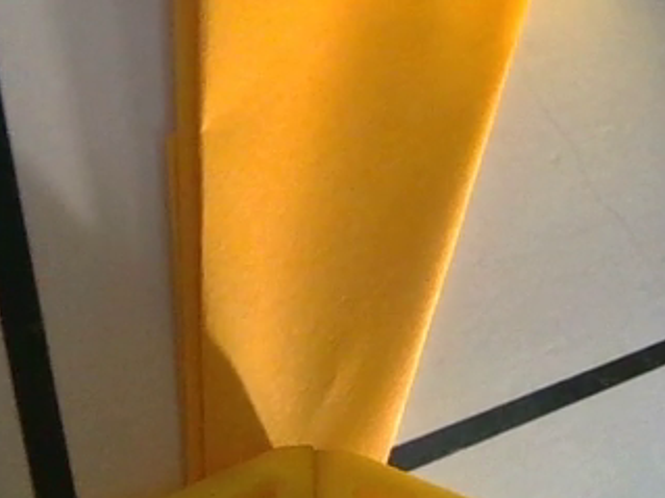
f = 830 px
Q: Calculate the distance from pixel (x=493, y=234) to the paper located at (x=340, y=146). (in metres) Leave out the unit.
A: 0.026
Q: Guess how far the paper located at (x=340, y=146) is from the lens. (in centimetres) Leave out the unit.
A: 9.3
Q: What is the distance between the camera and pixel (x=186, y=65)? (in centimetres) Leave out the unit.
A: 8.3
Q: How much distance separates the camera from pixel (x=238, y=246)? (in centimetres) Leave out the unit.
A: 8.9
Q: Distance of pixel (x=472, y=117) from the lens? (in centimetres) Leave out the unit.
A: 10.2
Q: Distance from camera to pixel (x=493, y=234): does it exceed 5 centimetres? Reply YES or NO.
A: YES
